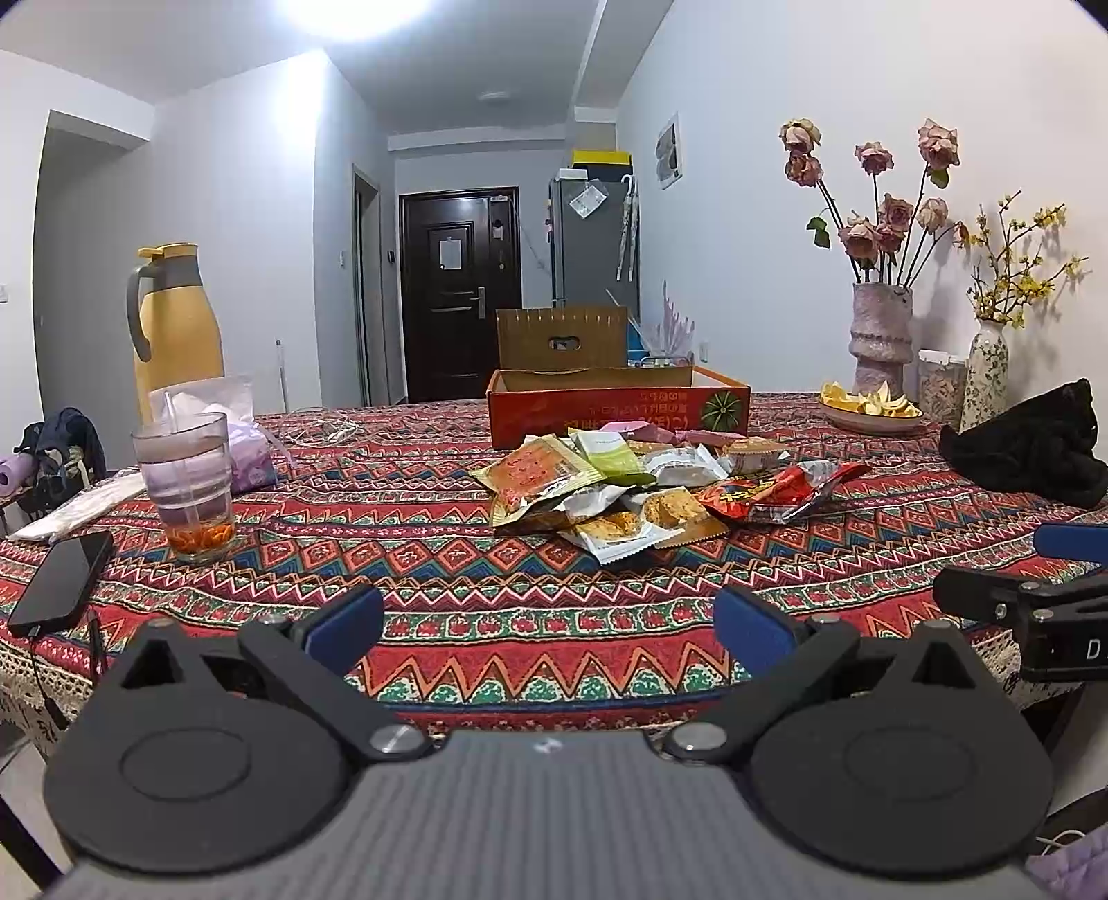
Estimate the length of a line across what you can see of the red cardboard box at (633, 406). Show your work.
Actual size: about 32.4 cm
Endpoints: (489, 409), (749, 405)
Apparent size = sqrt((749 - 489)^2 + (409 - 405)^2) = 260 px
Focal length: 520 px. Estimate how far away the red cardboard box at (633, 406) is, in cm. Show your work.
Distance from the camera = focal length * actual size / apparent size = 520 * 32.4 / 260 = 64.8 cm
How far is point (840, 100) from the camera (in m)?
0.91
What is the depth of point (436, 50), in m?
2.54
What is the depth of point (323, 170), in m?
2.62
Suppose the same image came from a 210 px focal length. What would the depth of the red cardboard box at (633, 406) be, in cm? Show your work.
Distance from the camera = focal length * actual size / apparent size = 210 * 32.4 / 260 = 26.2 cm
